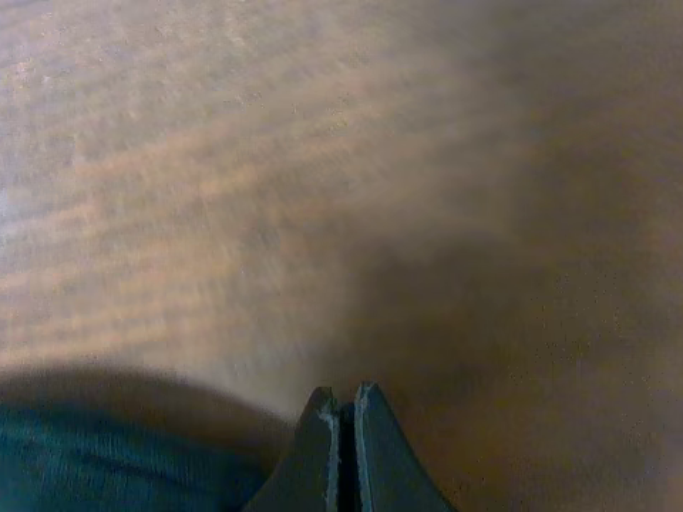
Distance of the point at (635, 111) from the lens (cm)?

10.7 centimeters

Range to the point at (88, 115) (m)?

0.139 meters

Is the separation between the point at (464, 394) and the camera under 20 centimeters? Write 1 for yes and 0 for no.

1

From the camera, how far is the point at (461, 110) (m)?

0.116 meters

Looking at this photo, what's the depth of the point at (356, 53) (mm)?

125 millimeters

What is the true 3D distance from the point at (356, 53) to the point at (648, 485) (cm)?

12.2 centimeters

